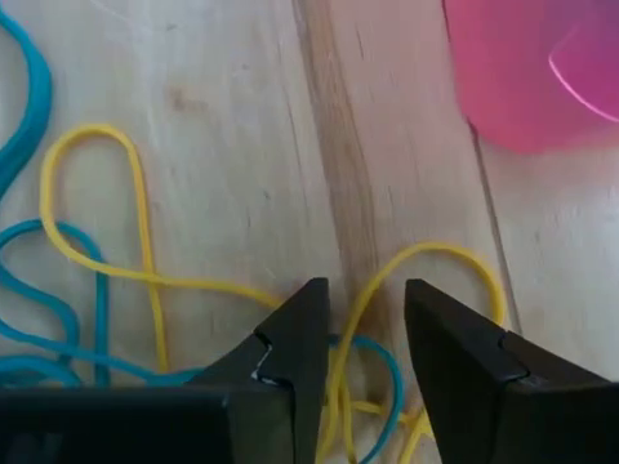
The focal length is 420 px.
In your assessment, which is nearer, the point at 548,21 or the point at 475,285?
the point at 548,21

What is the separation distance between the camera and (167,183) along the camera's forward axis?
11.0cm

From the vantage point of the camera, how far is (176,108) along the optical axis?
11.1cm

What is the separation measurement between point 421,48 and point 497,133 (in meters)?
0.033

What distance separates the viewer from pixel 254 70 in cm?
11.3

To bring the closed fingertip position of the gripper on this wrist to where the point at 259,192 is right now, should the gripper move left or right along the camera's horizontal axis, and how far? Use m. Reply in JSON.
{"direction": "left", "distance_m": 0.030}

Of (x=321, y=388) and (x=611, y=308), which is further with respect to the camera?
(x=611, y=308)

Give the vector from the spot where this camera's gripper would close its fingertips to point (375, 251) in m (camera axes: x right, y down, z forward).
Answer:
(0.000, -0.013, 0.004)

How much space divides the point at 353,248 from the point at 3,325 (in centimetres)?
8.6

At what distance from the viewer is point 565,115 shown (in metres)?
0.076

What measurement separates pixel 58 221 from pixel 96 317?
1.01 inches

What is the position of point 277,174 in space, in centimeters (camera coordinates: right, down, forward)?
(-0.8, -1.5, 11.2)

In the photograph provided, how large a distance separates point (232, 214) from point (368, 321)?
0.045 metres

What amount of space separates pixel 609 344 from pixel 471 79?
0.085 m

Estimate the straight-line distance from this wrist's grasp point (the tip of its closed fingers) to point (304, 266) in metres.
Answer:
0.021

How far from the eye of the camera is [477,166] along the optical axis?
0.379 feet

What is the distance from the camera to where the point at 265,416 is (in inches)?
1.61

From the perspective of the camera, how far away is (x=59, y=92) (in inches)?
4.30

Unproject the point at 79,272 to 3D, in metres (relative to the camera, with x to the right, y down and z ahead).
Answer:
(-0.056, 0.010, 0.106)

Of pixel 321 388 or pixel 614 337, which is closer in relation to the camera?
pixel 321 388

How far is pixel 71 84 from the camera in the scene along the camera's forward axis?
11.0 cm

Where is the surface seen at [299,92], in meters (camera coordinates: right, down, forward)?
(-0.002, -0.038, 0.114)

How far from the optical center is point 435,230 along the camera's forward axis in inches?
4.47

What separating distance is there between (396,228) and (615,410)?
76 millimetres

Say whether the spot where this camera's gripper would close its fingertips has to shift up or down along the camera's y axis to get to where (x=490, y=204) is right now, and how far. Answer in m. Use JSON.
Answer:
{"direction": "up", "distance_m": 0.026}
